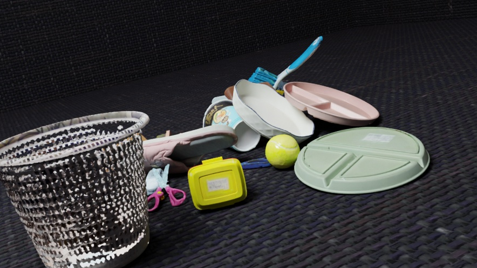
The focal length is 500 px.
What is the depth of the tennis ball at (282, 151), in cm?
94.3
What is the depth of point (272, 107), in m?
1.074
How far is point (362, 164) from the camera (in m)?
0.849
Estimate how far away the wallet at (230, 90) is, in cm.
124.5
